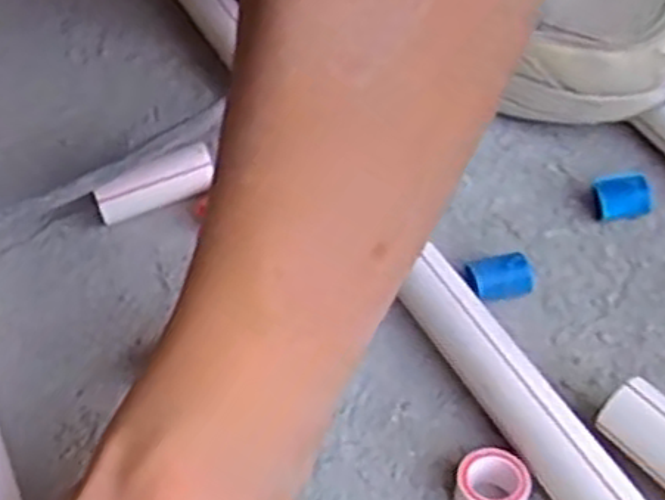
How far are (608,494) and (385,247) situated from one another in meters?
0.14

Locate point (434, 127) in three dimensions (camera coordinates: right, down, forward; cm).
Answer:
(2.4, -3.0, 23.0)

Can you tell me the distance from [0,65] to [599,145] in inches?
13.32

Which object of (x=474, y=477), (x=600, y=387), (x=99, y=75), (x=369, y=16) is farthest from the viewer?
(x=99, y=75)

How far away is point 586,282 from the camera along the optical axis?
0.42 meters

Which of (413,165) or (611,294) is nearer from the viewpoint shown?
(413,165)

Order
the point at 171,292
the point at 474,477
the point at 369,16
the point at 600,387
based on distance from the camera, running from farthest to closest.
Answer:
the point at 171,292 → the point at 600,387 → the point at 474,477 → the point at 369,16

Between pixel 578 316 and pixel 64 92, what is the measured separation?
0.30m

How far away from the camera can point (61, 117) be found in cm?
51.0

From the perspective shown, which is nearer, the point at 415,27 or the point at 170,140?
the point at 415,27

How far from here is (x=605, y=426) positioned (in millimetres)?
352

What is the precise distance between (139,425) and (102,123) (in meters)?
0.29

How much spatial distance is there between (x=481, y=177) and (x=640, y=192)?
2.82 inches

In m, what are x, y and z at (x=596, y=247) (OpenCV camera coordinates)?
(0.118, -0.001, 0.432)

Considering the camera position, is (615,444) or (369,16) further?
(615,444)

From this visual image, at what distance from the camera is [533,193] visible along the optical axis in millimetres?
454

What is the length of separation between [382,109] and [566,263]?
223 mm

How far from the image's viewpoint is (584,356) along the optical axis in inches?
15.59

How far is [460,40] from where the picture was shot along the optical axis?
0.728ft

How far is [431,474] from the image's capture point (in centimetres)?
36.1

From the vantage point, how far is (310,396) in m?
0.25

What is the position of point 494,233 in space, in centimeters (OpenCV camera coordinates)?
(7.4, -0.7, 44.1)

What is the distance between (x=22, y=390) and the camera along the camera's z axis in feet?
1.28
